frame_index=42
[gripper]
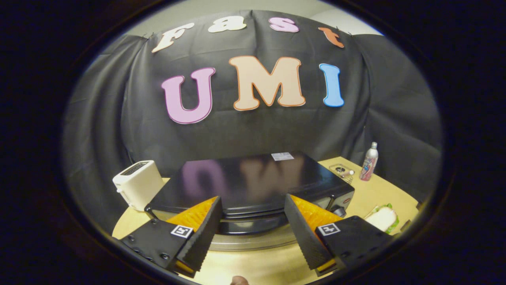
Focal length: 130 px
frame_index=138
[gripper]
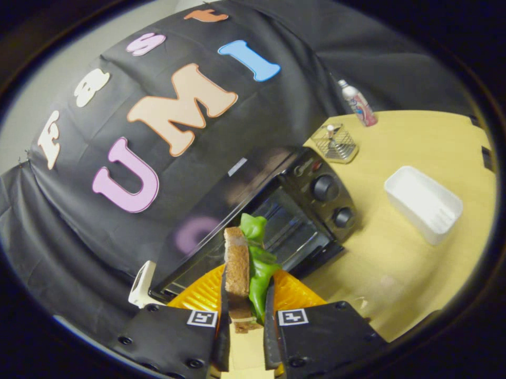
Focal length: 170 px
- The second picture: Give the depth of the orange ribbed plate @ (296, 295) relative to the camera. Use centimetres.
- 7.9 centimeters.
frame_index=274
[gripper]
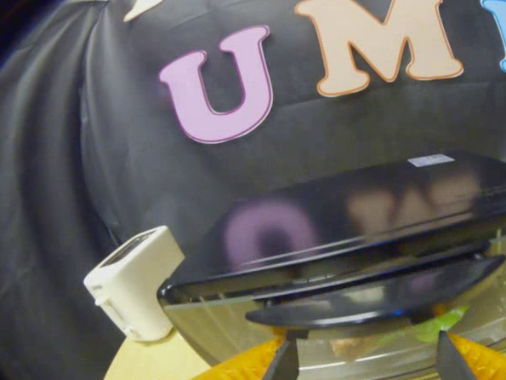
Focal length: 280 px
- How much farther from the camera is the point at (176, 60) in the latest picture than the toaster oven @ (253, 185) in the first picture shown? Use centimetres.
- 45.5 centimeters.
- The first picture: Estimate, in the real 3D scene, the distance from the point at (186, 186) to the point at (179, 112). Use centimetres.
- 51.6 centimeters.
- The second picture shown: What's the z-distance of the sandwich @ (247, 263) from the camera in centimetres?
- 10.7 centimeters.
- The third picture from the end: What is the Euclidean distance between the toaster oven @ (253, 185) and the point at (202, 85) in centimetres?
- 57.9 centimeters.
